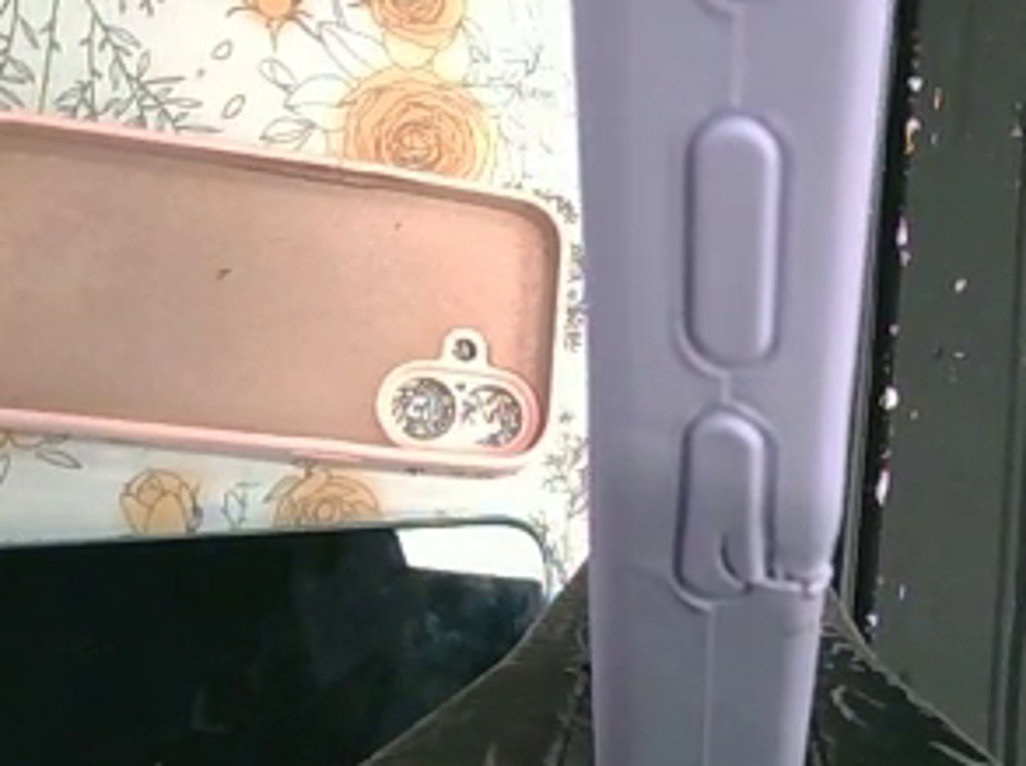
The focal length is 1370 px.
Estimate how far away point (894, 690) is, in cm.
10.2
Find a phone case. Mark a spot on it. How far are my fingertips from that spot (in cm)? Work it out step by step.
Where the fingertips would meet: pixel (694, 585), depth ≈ 14.9 cm
Phone case: pixel (134, 288), depth ≈ 33.3 cm
Forward = object depth - fingertip depth = 33.3 - 14.9 = 18.4 cm
Right of the fingertips ≈ -13.9 cm
Down from the fingertips ≈ -4.9 cm
Total distance = √(forward² + right² + down²) = √(18.4² + (-13.9)² + (-4.9)²) = 23.6 cm
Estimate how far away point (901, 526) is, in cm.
39.2
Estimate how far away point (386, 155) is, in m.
0.363
